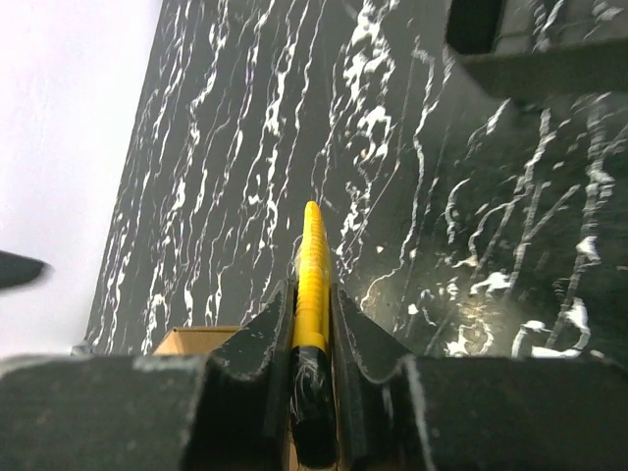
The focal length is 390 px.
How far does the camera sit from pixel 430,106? 26.2 centimetres
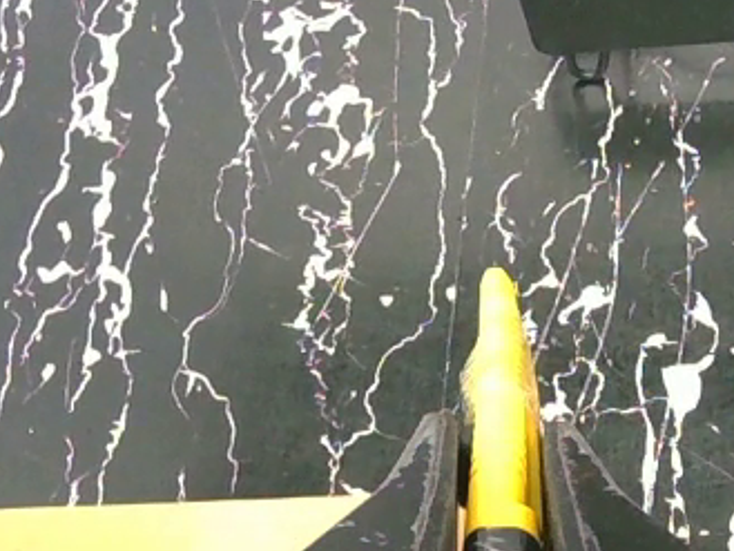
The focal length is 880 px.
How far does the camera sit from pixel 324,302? 36.7 centimetres
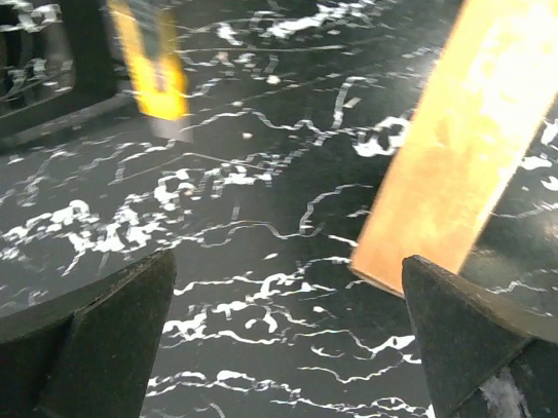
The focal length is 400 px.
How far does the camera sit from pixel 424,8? 26.5 centimetres
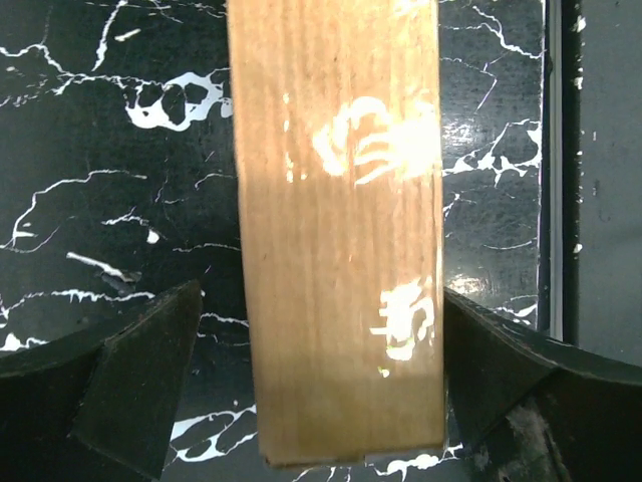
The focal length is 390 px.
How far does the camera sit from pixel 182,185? 18.3 centimetres
